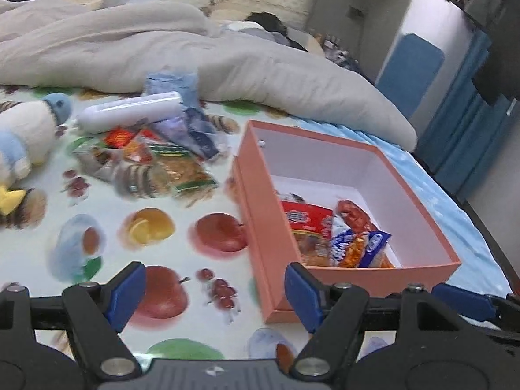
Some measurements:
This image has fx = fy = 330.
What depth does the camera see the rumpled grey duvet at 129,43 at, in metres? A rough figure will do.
0.79 m, roughly.
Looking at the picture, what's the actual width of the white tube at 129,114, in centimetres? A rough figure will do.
About 6 cm across.
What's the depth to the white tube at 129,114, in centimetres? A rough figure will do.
Around 64 cm.
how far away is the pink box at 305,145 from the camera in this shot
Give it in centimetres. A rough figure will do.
The camera is 65 cm from the pink box at 305,145.
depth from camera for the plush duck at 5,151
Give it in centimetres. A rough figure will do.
Maybe 41 cm.
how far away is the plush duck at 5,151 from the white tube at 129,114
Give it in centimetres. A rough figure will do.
Somewhere around 28 cm.
